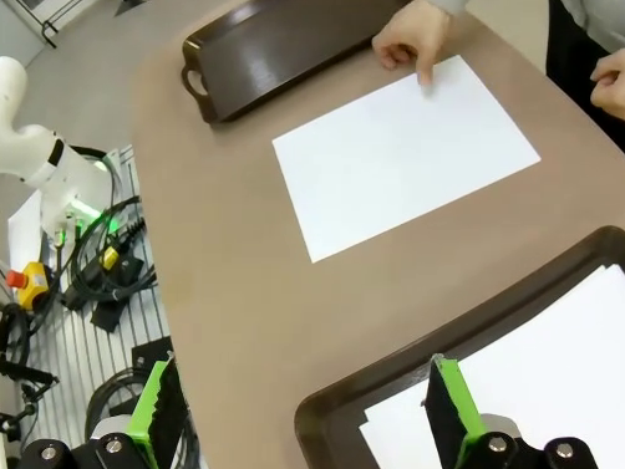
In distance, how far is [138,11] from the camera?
9.873 ft

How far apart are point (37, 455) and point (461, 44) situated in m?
0.669

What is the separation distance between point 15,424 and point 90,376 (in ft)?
0.713

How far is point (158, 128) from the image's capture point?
74.6cm

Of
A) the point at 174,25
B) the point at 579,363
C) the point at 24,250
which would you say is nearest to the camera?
the point at 579,363

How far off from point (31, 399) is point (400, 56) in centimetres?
88.0

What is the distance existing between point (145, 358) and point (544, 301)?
1.876 feet

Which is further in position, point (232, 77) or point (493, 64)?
point (232, 77)

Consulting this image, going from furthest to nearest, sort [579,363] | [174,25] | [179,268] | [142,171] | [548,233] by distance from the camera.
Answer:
[174,25] → [142,171] → [179,268] → [548,233] → [579,363]

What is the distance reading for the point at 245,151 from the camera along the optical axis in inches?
25.31

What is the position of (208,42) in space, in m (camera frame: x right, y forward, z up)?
(-0.200, 0.802, 0.370)

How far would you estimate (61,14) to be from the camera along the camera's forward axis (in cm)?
350.0

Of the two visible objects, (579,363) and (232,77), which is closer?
(579,363)

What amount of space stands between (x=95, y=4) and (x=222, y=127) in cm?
399.2

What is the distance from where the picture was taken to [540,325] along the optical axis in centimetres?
39.7

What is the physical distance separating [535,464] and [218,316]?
0.481m

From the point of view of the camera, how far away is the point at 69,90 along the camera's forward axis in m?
2.827

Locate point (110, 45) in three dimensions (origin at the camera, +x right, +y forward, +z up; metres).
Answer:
(-1.493, 2.908, 1.404)

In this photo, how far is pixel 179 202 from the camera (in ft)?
2.122

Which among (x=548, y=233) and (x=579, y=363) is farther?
(x=548, y=233)

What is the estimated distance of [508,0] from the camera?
1.652m

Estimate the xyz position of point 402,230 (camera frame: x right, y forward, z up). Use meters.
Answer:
(0.102, 0.501, 0.004)

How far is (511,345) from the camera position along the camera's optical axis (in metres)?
0.400
